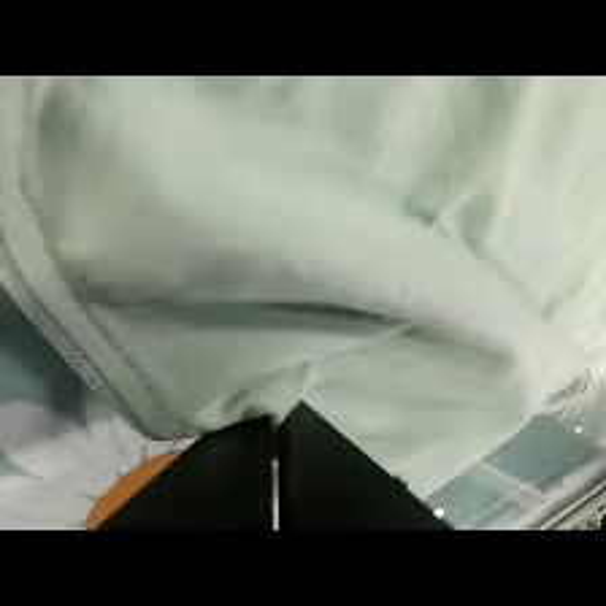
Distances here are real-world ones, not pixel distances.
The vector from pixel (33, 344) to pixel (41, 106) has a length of 1.7 inches.
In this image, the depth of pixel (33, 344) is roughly 4.7 inches.
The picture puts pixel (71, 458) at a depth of 5.6 inches.
